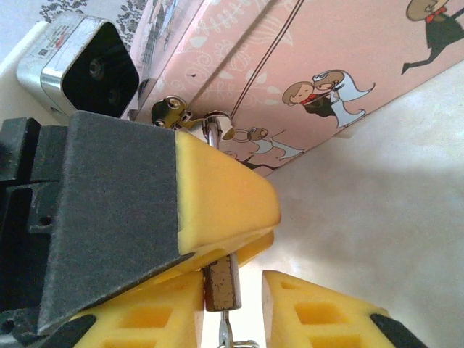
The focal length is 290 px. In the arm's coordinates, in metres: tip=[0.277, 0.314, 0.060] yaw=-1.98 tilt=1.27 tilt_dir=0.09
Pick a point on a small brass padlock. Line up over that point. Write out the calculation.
Small brass padlock: pixel (221, 283)
Where the gripper would land: (234, 284)
Offset right in the picture ≈ 0.000 m
Offset up in the picture ≈ -0.001 m
Picture right, in the arm's axes = (cos(yaw), sin(yaw)) = (cos(-1.98), sin(-1.98)) = (-0.398, -0.917)
Picture up, in the arm's axes = (-sin(yaw), cos(yaw)) = (0.917, -0.398)
Move = offset right · picture right + offset up · picture up = 0.000 · (-0.398, -0.917) + (-0.001) · (0.917, -0.398) = (-0.001, 0.000) m
New position = tip + move = (0.277, 0.314) + (-0.001, 0.000) = (0.276, 0.314) m
Distance to move = √((-0.001)² + 0.000²) = 0.001 m
Lined up to begin with (within 0.02 m)? 0.001 < 0.02, so yes
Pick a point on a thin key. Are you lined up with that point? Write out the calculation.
Thin key: pixel (226, 329)
Where the gripper would land: (234, 284)
Offset right in the picture ≈ -0.006 m
Offset up in the picture ≈ -0.014 m
Picture right, in the arm's axes = (cos(yaw), sin(yaw)) = (cos(-1.98), sin(-1.98)) = (-0.398, -0.917)
Picture up, in the arm's axes = (-sin(yaw), cos(yaw)) = (0.917, -0.398)
Move = offset right · picture right + offset up · picture up = -0.006 · (-0.398, -0.917) + (-0.014) · (0.917, -0.398) = (-0.010, 0.011) m
New position = tip + move = (0.277, 0.314) + (-0.010, 0.011) = (0.267, 0.325) m
Distance to move = √((-0.010)² + 0.011²) = 0.015 m
Lined up (within 0.02 m)? 0.015 < 0.02, so yes
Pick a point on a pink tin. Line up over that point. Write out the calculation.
Pink tin: pixel (312, 65)
Where the gripper would land: (234, 284)
Offset right in the picture ≈ 0.043 m
Offset up in the picture ≈ 0.067 m
Picture right, in the arm's axes = (cos(yaw), sin(yaw)) = (cos(-1.98), sin(-1.98)) = (-0.398, -0.917)
Picture up, in the arm's axes = (-sin(yaw), cos(yaw)) = (0.917, -0.398)
Move = offset right · picture right + offset up · picture up = 0.043 · (-0.398, -0.917) + 0.067 · (0.917, -0.398) = (0.044, -0.066) m
New position = tip + move = (0.277, 0.314) + (0.044, -0.066) = (0.321, 0.248) m
Distance to move = √(0.044² + (-0.066)²) = 0.079 m
Lined up to begin with (within 0.02 m)? 0.079 ≥ 0.02, so no
